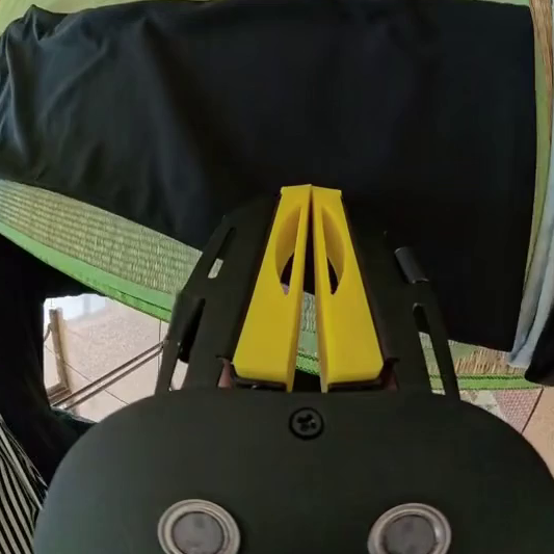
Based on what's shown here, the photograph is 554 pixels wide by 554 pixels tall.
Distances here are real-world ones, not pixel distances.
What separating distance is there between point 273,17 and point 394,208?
21.6 cm

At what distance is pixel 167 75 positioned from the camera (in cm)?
24.2

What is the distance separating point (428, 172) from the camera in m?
0.209

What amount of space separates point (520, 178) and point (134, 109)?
0.389m

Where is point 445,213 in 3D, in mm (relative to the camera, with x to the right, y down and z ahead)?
(139, -47, 212)

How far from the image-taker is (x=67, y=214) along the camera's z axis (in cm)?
31.8

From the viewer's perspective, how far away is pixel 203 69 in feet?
0.770

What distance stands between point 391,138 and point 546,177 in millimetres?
152

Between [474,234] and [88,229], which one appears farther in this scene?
[88,229]

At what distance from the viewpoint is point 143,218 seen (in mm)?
278

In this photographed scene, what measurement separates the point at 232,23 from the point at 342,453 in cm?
32.7

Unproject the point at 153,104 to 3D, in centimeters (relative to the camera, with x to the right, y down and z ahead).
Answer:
(-13.3, -16.7, 25.2)

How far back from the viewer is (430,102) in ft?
0.641

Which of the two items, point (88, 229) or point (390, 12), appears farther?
point (88, 229)

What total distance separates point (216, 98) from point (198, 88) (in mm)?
25

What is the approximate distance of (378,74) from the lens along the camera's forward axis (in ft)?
0.657

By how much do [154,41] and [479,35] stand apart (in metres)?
0.343

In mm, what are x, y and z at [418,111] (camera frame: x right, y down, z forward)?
(119, -135, 200)

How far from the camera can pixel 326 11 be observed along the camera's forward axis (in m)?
0.192

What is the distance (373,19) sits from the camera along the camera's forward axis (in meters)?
0.185
